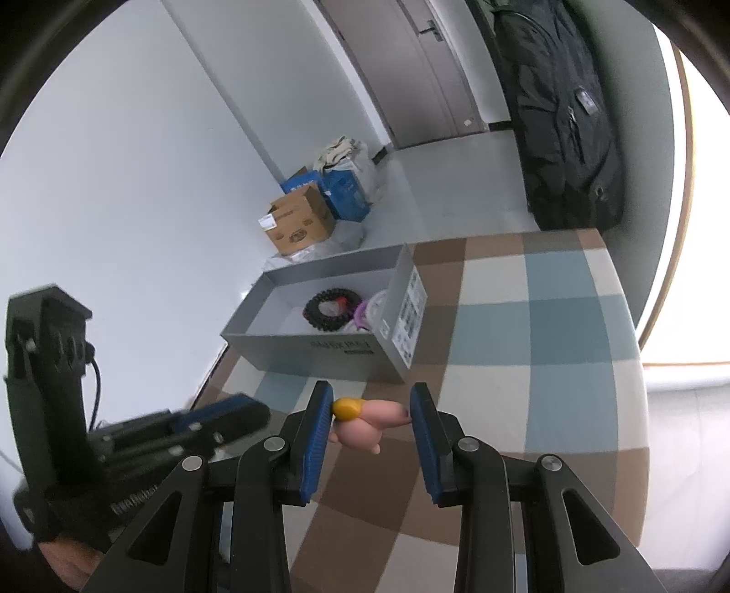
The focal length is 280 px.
Query: Looking at this photo, what's the depth of the point at x=159, y=170? Round it.
Result: 73 centimeters
Query: How far is the point at x=232, y=158 from the point at x=367, y=433? Round it.
Result: 132 centimeters
Query: depth of the point at x=189, y=175
Round it.
Result: 84 centimeters
